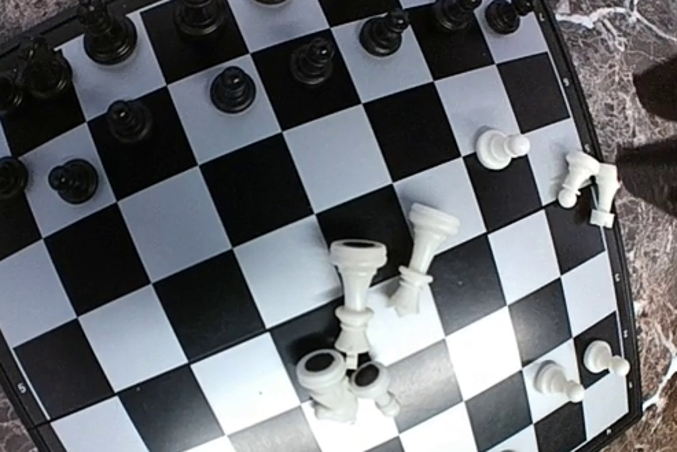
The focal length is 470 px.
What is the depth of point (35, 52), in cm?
11.7
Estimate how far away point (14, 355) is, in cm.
15.7
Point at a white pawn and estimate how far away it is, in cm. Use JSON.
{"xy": [496, 146], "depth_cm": 16.8}
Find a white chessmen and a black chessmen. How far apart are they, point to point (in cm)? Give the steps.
White chessmen: pixel (434, 227), depth ≈ 15.8 cm
Black chessmen: pixel (111, 36), depth ≈ 13.4 cm
Offset in the image plane ≈ 12.6 cm
Depth offset = 15.8 - 13.4 = 2.4 cm
Straight-line distance = √(offset in the image plane² + depth offset²) = √(12.6² + 2.4²) = 12.8 cm
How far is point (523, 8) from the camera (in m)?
0.147
